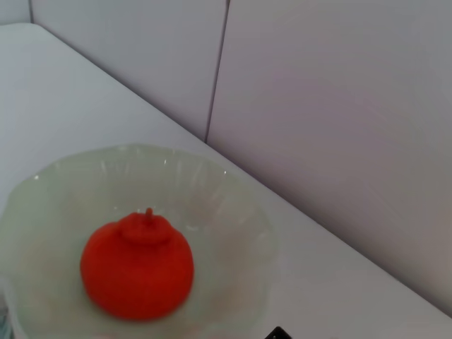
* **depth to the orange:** 31.1 centimeters
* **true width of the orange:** 8.2 centimeters
